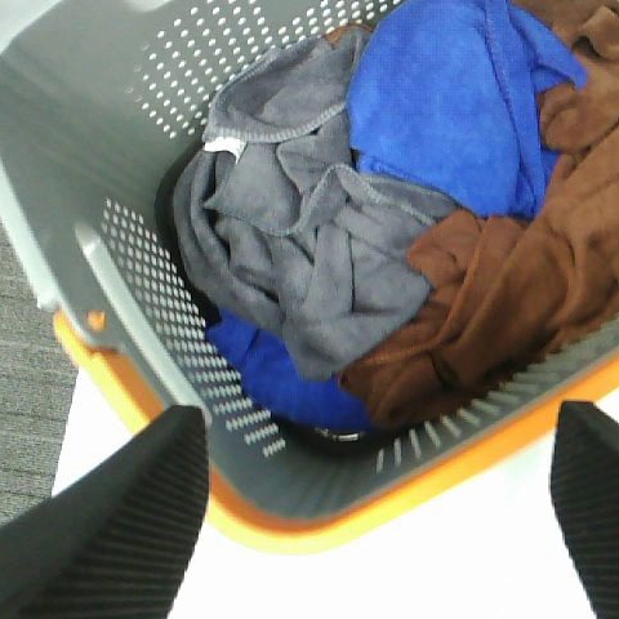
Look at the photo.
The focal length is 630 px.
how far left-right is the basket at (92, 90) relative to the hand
Compared with the fingertips, the basket at (92, 90) sits off to the side by 140 millimeters to the left.
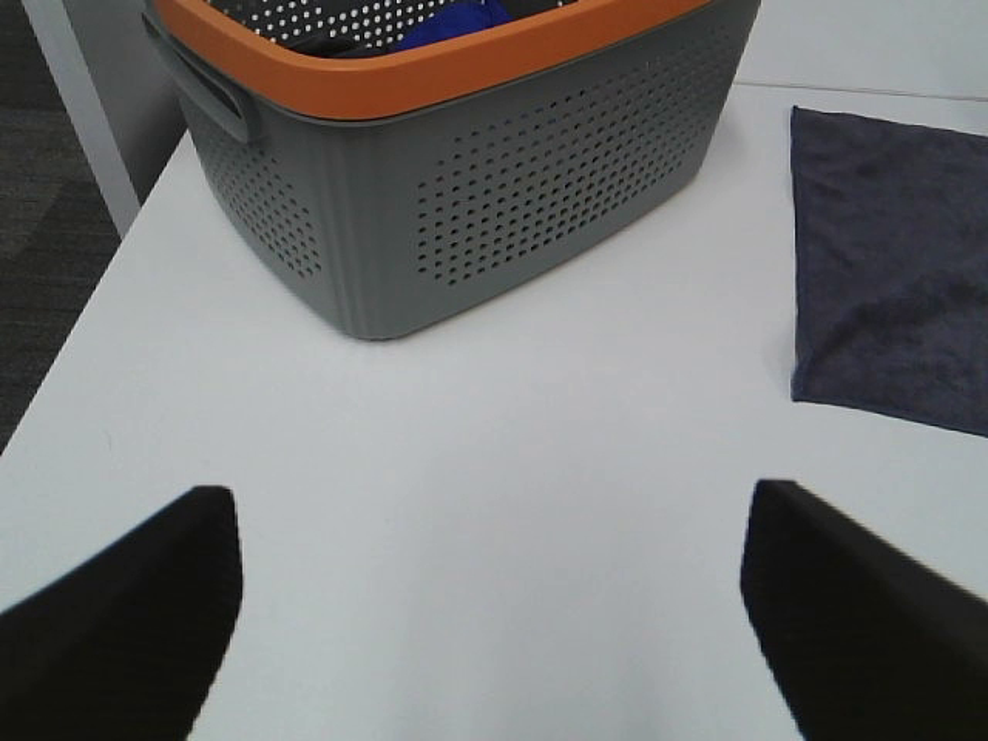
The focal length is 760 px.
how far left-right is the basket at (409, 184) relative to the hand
Compared with the fingertips, the basket at (409, 184) sits off to the side by 36 millimeters to the left.
